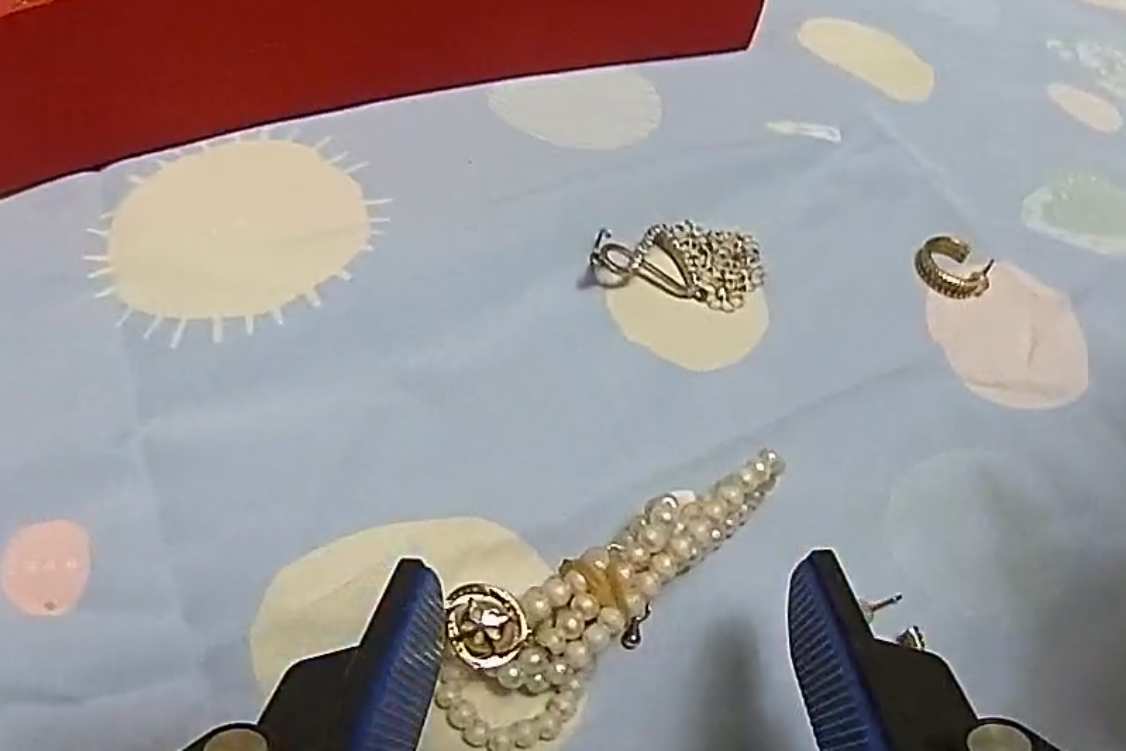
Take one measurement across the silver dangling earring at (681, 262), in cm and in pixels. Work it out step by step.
Actual size ≈ 3.8 cm
Opposite edges: (595, 243), (763, 280)
Size in pixels = √((763 - 595)² + (280 - 243)²) = 172 px
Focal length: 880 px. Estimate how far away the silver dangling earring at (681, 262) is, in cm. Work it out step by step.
Distance from the camera = focal length × actual size / size in pixels = 880 × 3.8 / 172 = 19.4 cm
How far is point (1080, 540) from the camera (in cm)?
16.1
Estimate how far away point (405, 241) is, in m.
0.183
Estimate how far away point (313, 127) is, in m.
0.203
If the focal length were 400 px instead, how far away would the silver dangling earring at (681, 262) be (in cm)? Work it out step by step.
Distance from the camera = focal length × actual size / size in pixels = 400 × 3.8 / 172 = 8.8 cm
